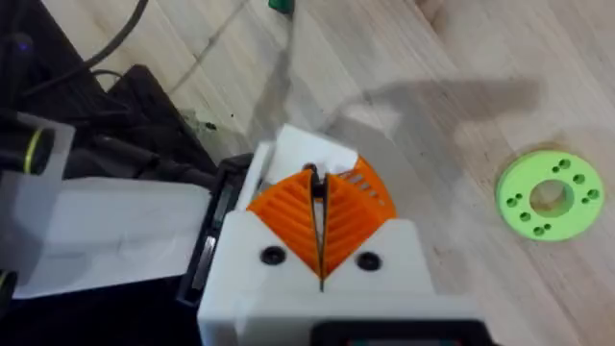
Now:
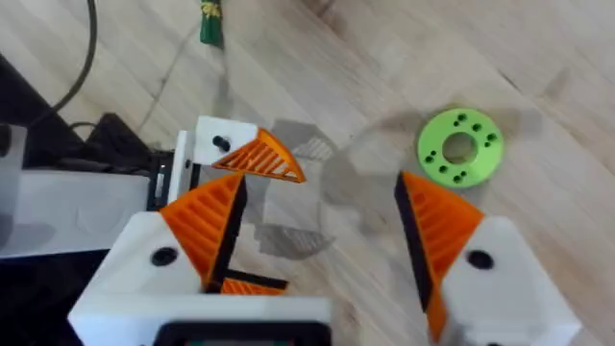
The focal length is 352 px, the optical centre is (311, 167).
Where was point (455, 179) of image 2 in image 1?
[536, 230]
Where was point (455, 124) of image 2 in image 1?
[555, 170]
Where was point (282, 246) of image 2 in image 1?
hidden
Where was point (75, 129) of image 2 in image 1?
[97, 76]
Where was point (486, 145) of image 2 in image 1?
[583, 201]
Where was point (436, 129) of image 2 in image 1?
[530, 170]
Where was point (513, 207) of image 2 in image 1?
[588, 270]
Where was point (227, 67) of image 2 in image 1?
[291, 41]
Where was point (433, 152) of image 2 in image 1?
[519, 195]
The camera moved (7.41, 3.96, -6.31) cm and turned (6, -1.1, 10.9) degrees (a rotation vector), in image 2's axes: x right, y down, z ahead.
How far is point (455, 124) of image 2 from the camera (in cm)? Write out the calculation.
Same point in image 1: (555, 170)
Lens distortion: small
Without the rotation = (555, 170) rotated by (-6, 1.1, -10.9) degrees = (565, 159)
Shift in x = 565 - 455 = 110 px
Pixels from centre = 565 - 311 = 254 px
Depth = (focal length · move right - pixels from centre · move ahead) / shift = (352 · 7.41 - 254 · (-6.31)) / 110 = (2608.32 - (-1602.74)) / 110 = 4211.06 / 110 = 38.3 cm
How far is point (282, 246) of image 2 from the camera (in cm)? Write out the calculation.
Same point in image 1: hidden, so can't triangulate
Depth ≈ 47.5 cm
